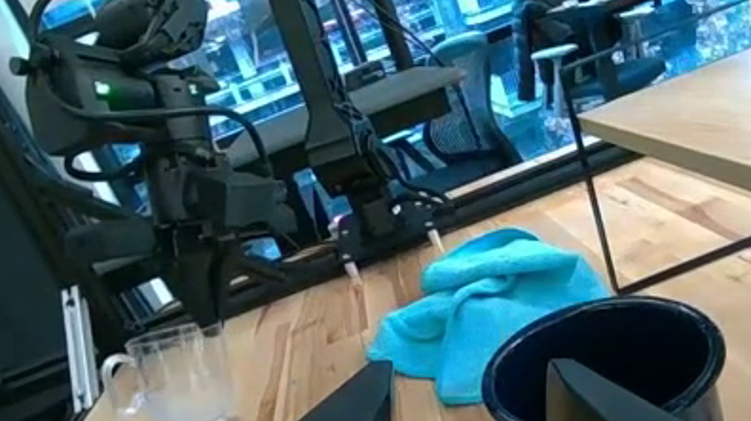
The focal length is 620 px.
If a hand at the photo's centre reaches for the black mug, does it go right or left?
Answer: right
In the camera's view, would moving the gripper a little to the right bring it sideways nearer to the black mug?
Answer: yes
